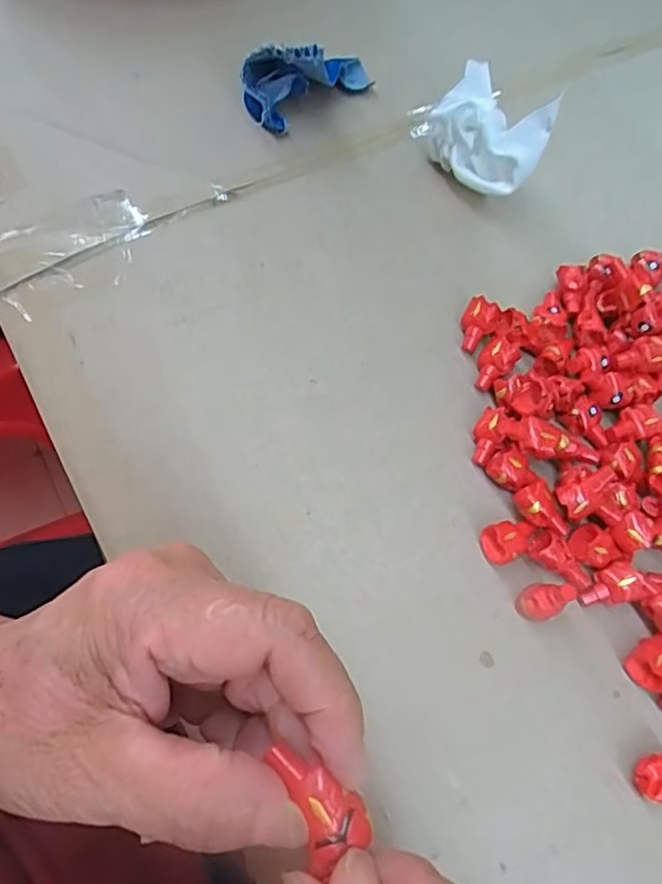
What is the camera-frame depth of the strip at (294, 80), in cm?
33.2
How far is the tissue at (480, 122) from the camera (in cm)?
31.3
